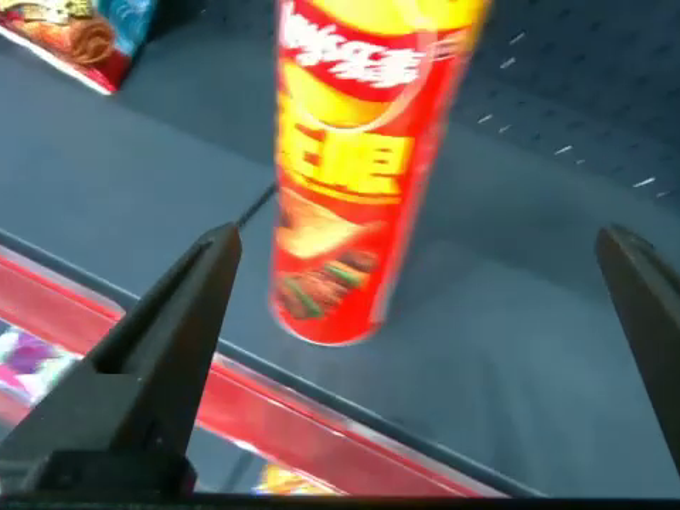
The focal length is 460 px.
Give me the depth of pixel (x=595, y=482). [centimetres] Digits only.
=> 22.2
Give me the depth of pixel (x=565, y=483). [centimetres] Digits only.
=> 22.0
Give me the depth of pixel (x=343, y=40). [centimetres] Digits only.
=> 11.5
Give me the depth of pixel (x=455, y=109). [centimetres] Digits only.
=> 41.9
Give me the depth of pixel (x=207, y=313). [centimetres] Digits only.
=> 10.3
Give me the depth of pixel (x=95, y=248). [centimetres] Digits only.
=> 27.8
